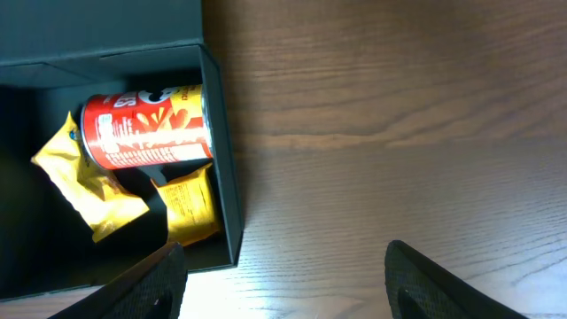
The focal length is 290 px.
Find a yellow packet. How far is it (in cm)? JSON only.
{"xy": [109, 207], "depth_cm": 26.5}
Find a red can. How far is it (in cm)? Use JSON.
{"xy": [144, 128], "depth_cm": 22.9}
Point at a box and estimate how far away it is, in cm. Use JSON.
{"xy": [83, 49], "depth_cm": 21.3}
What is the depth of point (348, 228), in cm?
32.3
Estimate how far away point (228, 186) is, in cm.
25.5
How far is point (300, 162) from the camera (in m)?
0.31
